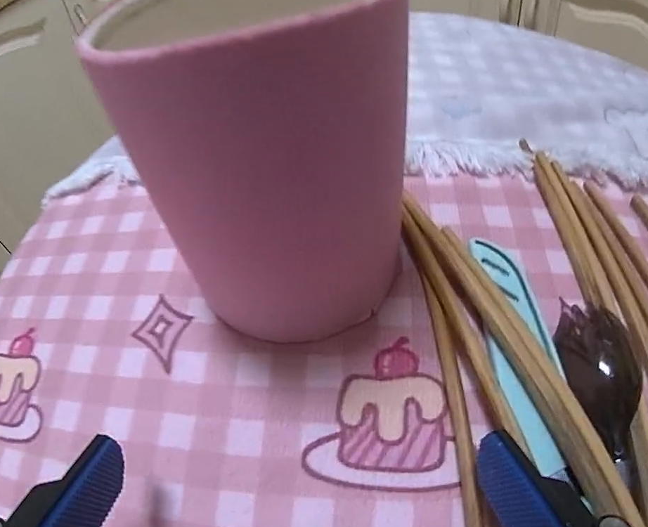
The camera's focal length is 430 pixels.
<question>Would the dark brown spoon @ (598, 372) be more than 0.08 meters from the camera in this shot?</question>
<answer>Yes</answer>
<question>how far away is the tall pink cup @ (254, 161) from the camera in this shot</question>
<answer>0.089 meters</answer>
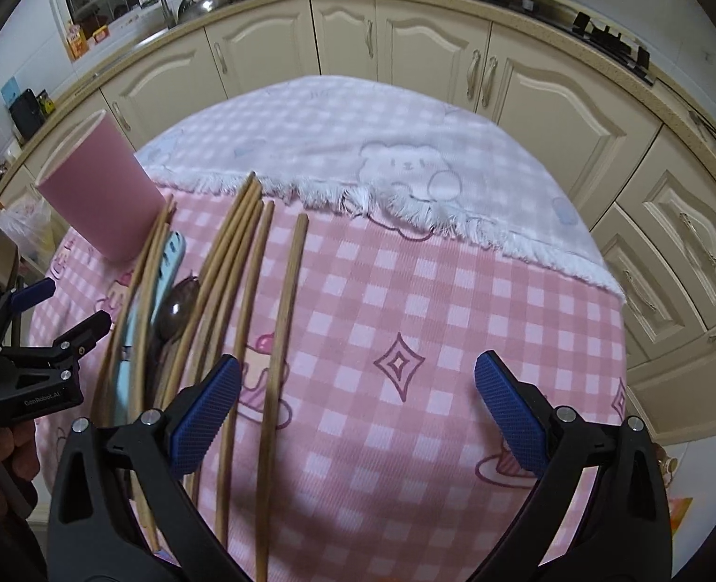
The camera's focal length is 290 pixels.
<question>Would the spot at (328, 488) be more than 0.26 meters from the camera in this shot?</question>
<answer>No</answer>
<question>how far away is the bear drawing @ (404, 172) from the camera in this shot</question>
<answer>0.196 meters</answer>
